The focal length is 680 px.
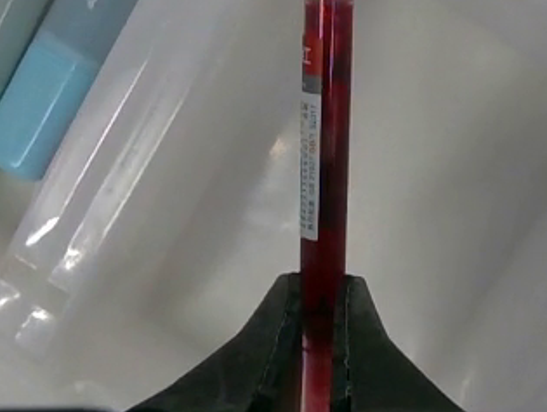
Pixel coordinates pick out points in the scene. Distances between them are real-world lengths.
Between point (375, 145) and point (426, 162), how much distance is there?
0.057 ft

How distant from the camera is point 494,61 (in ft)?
0.69

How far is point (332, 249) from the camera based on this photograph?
13.3 centimetres

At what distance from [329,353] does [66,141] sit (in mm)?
76

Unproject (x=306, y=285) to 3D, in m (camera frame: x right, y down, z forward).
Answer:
(0.007, 0.016, 0.135)

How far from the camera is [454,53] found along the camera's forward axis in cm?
21.1

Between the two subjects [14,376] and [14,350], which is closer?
[14,350]

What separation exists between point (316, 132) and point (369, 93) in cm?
9.4

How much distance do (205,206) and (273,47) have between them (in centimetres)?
6.4

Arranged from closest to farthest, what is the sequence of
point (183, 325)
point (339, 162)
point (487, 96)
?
point (339, 162) → point (487, 96) → point (183, 325)

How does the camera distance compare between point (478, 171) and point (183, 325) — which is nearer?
point (478, 171)

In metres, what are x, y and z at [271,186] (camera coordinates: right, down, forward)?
(0.000, -0.006, 0.229)

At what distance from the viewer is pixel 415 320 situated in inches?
8.96

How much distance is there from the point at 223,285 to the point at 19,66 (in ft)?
0.31

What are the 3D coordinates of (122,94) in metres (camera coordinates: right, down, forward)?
(-0.033, -0.024, 0.154)

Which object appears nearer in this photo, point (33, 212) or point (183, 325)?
point (33, 212)

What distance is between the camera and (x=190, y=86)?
15.1 centimetres

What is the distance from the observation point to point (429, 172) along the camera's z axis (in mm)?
219

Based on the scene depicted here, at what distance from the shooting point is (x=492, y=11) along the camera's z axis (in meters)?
0.19

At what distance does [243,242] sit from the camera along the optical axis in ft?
0.77

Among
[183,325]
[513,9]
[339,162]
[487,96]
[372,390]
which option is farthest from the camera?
[183,325]

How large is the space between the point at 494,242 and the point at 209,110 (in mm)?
109

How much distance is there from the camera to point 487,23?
0.20 m
